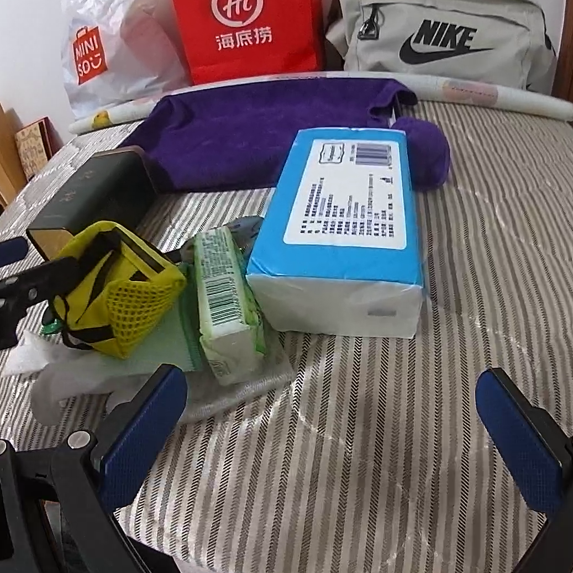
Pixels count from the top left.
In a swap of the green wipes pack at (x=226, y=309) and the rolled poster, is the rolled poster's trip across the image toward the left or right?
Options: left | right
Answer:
left
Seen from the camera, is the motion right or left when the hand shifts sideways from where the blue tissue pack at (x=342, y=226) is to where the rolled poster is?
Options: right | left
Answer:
right
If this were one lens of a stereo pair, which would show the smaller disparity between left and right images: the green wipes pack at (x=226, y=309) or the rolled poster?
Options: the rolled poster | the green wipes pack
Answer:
the rolled poster
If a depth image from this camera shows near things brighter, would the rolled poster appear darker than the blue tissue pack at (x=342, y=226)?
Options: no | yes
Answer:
yes
